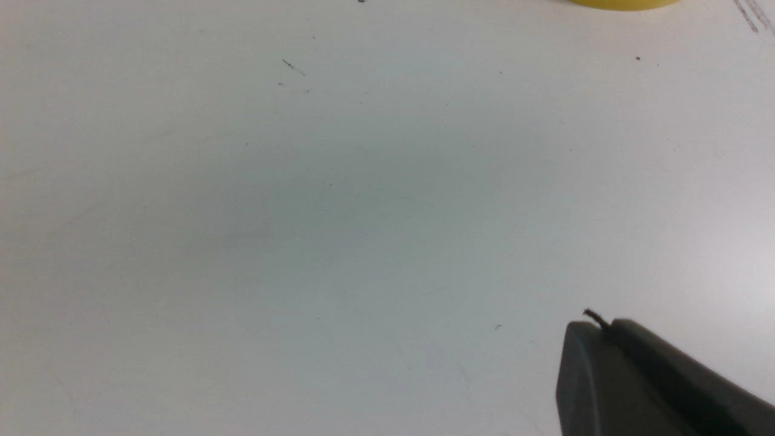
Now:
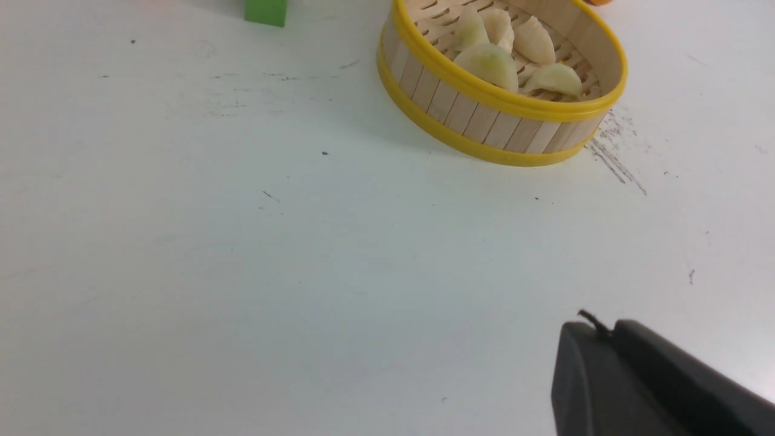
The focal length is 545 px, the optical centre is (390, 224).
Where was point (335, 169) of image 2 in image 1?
[375, 24]
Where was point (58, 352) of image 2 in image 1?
[56, 277]
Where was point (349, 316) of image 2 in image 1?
[389, 227]
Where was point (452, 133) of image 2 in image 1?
out of view
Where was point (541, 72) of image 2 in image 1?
out of view
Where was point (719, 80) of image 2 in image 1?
out of view
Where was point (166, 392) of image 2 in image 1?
[181, 322]
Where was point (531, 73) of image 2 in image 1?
out of view
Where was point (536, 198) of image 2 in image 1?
[638, 58]
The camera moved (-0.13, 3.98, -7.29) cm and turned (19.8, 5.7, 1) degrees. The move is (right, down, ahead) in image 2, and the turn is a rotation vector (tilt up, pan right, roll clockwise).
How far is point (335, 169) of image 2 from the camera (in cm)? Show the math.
Match in image 1: (375, 24)
Lens distortion: small
Without the rotation = (375, 24) rotated by (-19.8, -5.7, -1) degrees = (321, 221)
Disparity in y = 221 - 169 = 52 px
Pixels from centre = 221 - 224 = -3 px
Depth = (focal length * move down - pixels from centre * move ahead) / disparity = (545 * 3.98 - (-3) * (-7.29)) / 52 = (2169.1 - 21.87) / 52 = 2147.23 / 52 = 41.3 cm
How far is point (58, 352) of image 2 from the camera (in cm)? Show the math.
Match in image 1: (56, 277)
Lens distortion: small
Without the rotation = (56, 277) rotated by (-19.8, -5.7, -1) degrees = (-64, 503)
Disparity in y = 503 - 352 = 151 px
Pixels from centre = 503 - 224 = 279 px
Depth = (focal length * move down - pixels from centre * move ahead) / disparity = (545 * 3.98 - 279 * (-7.29)) / 151 = (2169.1 - (-2033.91)) / 151 = 4203.01 / 151 = 27.8 cm
